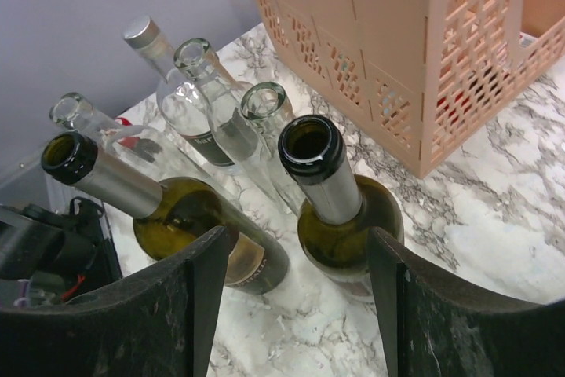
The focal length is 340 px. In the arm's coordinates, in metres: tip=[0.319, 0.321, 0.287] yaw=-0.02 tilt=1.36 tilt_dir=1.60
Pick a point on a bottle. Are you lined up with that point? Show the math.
Bottle: pixel (176, 207)
Going straight down, the gripper lands at: (334, 279)
Gap right in the picture ≈ -0.112 m
Gap up in the picture ≈ 0.053 m
Picture right, in the arm's axes = (cos(yaw), sin(yaw)) = (cos(-0.02), sin(-0.02)) = (1.000, -0.020)
Picture up, in the arm's axes = (-sin(yaw), cos(yaw)) = (0.020, 1.000)
Move = gap right × picture right + gap up × picture up = -0.112 × (1.000, -0.020) + 0.053 × (0.020, 1.000) = (-0.111, 0.055) m
Target = tip + move = (0.319, 0.321) + (-0.111, 0.055) = (0.208, 0.376) m
Distance to move = √((-0.111)² + 0.055²) = 0.124 m
Lined up (within 0.02 m)? 0.124 ≥ 0.02, so no
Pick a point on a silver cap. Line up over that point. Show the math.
Silver cap: pixel (141, 31)
Going straight down, the gripper lands at: (334, 279)
Gap right in the picture ≈ -0.165 m
Gap up in the picture ≈ 0.225 m
Picture right, in the arm's axes = (cos(yaw), sin(yaw)) = (cos(-0.02), sin(-0.02)) = (1.000, -0.020)
Picture up, in the arm's axes = (-sin(yaw), cos(yaw)) = (0.020, 1.000)
Move = gap right × picture right + gap up × picture up = -0.165 × (1.000, -0.020) + 0.225 × (0.020, 1.000) = (-0.161, 0.228) m
Target = tip + move = (0.319, 0.321) + (-0.161, 0.228) = (0.158, 0.549) m
Distance to move = √((-0.161)² + 0.228²) = 0.279 m
Lined up before the move (within 0.02 m)? 0.279 ≥ 0.02, so no
